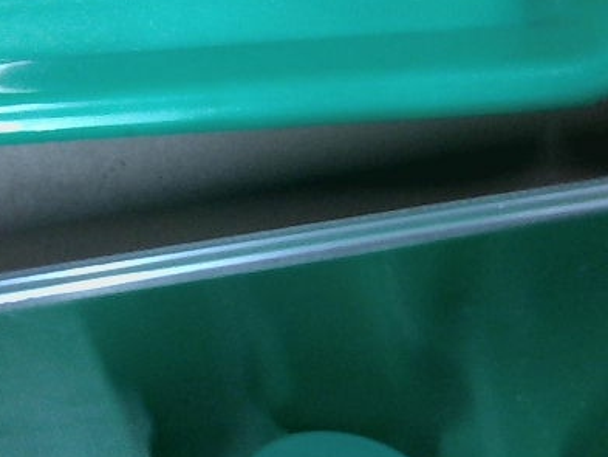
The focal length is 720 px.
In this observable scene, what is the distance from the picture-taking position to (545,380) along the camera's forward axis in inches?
5.63

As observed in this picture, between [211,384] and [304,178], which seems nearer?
[211,384]

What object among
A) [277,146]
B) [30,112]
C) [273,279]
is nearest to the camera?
[273,279]

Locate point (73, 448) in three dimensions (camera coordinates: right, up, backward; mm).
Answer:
(-47, -45, -144)

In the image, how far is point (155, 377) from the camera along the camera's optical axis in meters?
0.14

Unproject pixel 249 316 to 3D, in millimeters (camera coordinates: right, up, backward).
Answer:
(-11, -17, -140)

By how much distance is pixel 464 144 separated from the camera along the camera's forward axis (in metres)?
0.20

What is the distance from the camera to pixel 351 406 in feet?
0.47

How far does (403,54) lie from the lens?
18.4 centimetres

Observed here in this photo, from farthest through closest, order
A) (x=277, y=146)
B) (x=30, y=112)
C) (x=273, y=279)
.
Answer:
(x=277, y=146) → (x=30, y=112) → (x=273, y=279)

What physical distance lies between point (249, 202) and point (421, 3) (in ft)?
0.23

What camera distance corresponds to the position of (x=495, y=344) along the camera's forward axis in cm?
14.1

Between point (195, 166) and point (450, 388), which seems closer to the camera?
point (450, 388)

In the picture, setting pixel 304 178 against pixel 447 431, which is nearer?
pixel 447 431

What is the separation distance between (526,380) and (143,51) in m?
0.13

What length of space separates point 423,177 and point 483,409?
0.08 meters

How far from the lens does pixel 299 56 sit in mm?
186

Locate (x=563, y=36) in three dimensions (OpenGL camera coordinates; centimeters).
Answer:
(6.4, 4.7, -18.3)

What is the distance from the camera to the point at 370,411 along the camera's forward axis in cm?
14.4

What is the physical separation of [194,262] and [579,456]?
0.09 metres

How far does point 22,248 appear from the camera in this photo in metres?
0.21

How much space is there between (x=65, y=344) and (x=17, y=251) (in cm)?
7.7

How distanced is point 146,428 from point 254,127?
7.5 centimetres
